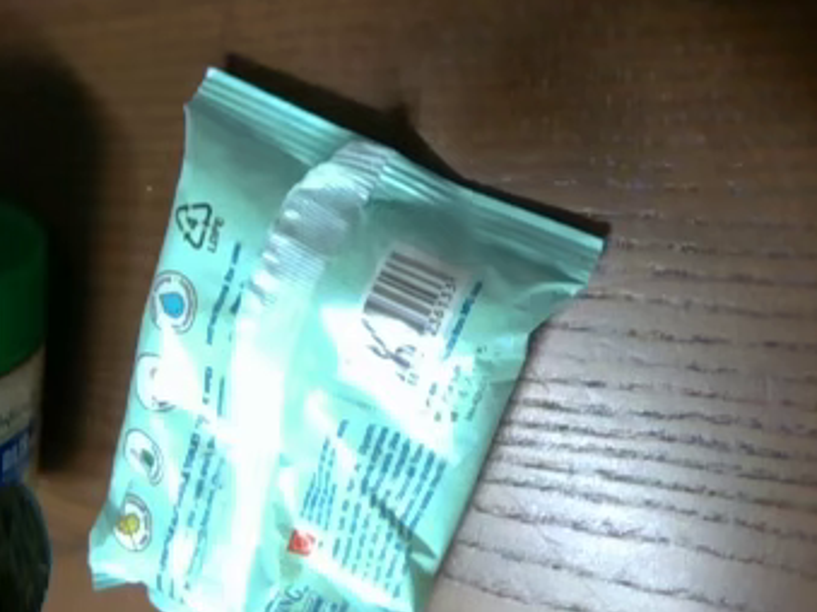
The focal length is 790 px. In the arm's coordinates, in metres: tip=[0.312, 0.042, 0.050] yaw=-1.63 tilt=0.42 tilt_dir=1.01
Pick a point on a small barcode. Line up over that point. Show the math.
Small barcode: at (415, 285)
Spot straight below the gripper: (546, 374)
Error right in the image ≈ -0.020 m
Error up in the image ≈ 0.020 m
Image right, in the arm's axes = (cos(yaw), sin(yaw)) = (cos(-1.63), sin(-1.63)) = (-0.059, -0.998)
Image up, in the arm's axes = (-sin(yaw), cos(yaw)) = (0.998, -0.059)
Move = error right · image right + error up · image up = -0.020 · (-0.059, -0.998) + 0.020 · (0.998, -0.059) = (0.021, 0.019) m
Target = tip + move = (0.312, 0.042) + (0.021, 0.019) = (0.333, 0.061) m
Distance to move = √(0.021² + 0.019²) = 0.028 m
Lined up before the move (within 0.02 m)? 0.028 ≥ 0.02, so no
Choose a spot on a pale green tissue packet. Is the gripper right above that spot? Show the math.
Pale green tissue packet: at (355, 290)
Spot straight below the gripper: (546, 374)
Error right in the image ≈ -0.030 m
Error up in the image ≈ 0.019 m
Image right, in the arm's axes = (cos(yaw), sin(yaw)) = (cos(-1.63), sin(-1.63)) = (-0.059, -0.998)
Image up, in the arm's axes = (-sin(yaw), cos(yaw)) = (0.998, -0.059)
Move = error right · image right + error up · image up = -0.030 · (-0.059, -0.998) + 0.019 · (0.998, -0.059) = (0.021, 0.029) m
Target = tip + move = (0.312, 0.042) + (0.021, 0.029) = (0.333, 0.071) m
Distance to move = √(0.021² + 0.029²) = 0.036 m
Lined up (within 0.02 m)? 0.036 ≥ 0.02, so no
